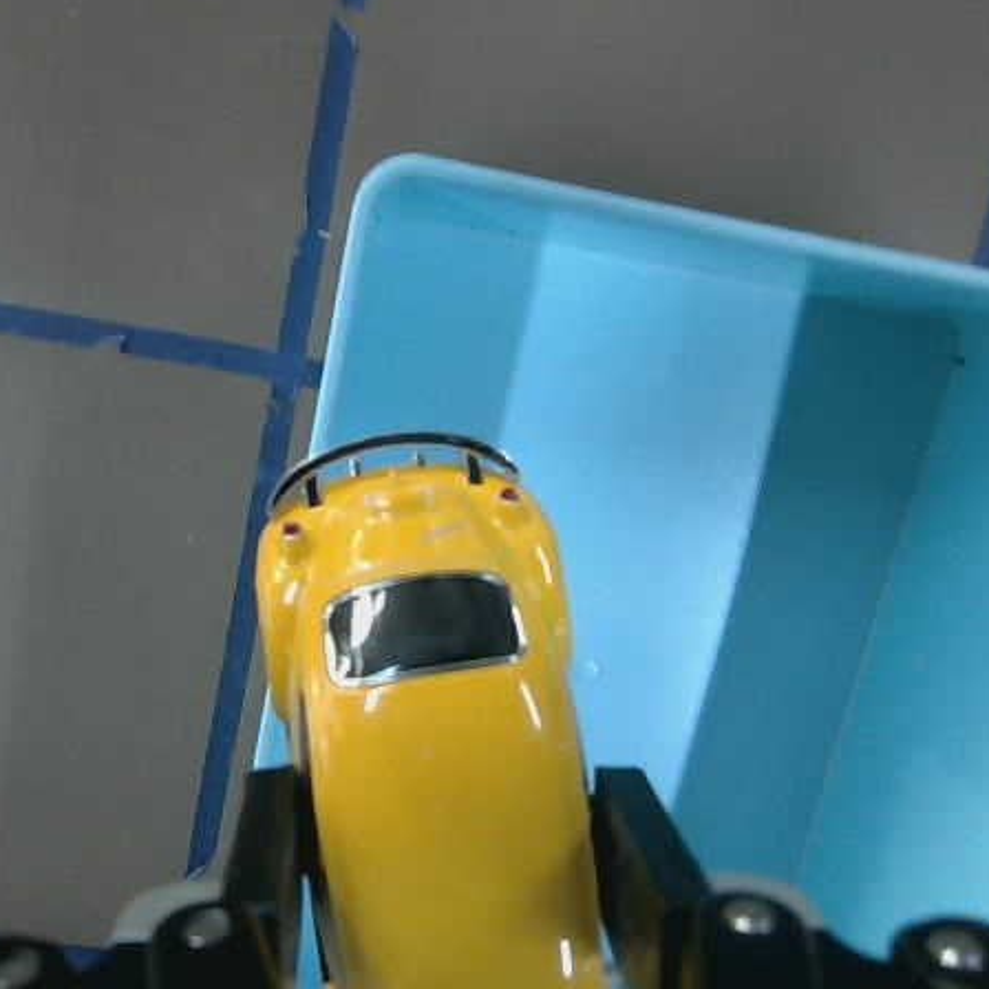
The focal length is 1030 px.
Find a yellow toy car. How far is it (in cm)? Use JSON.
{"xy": [411, 592], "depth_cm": 14.0}
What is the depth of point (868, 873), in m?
0.381
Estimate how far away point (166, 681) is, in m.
0.376
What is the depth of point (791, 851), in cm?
41.4
